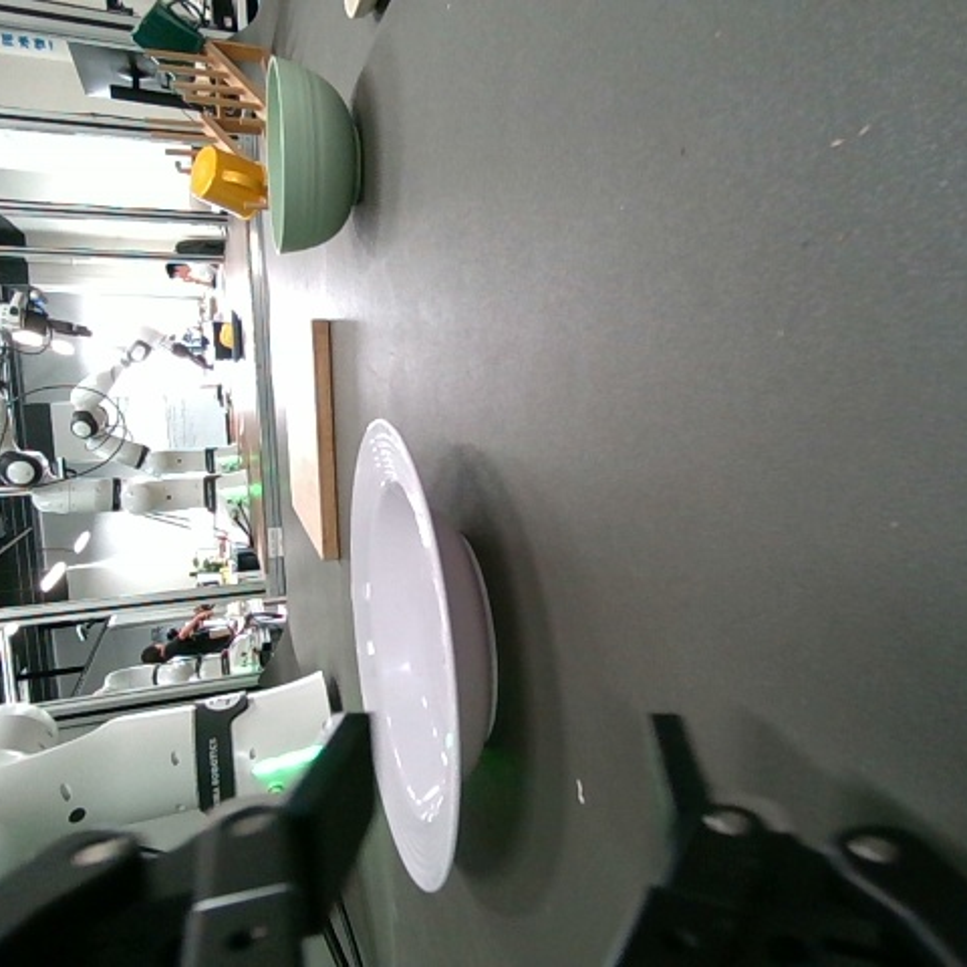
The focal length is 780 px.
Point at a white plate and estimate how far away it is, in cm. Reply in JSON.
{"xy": [422, 615], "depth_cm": 41.6}
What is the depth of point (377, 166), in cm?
50.1
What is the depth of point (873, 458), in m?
0.14
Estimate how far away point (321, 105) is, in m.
0.52
